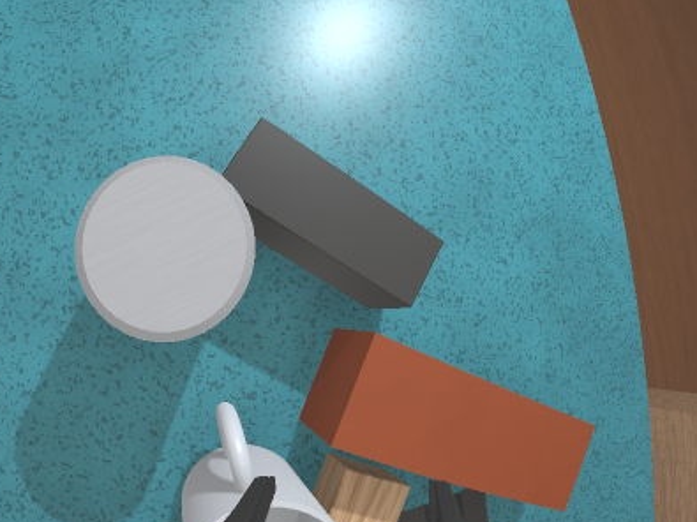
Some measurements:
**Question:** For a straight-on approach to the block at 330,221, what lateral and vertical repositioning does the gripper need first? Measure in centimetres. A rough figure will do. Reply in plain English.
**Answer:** Slide 2 centimeters to the left and 5 centimeters up.

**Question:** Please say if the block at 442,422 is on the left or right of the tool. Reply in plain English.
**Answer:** I'd say right.

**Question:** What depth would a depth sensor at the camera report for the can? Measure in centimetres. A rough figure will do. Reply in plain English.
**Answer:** I'd estimate 18 centimeters.

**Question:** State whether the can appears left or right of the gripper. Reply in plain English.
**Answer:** I'm going with left.

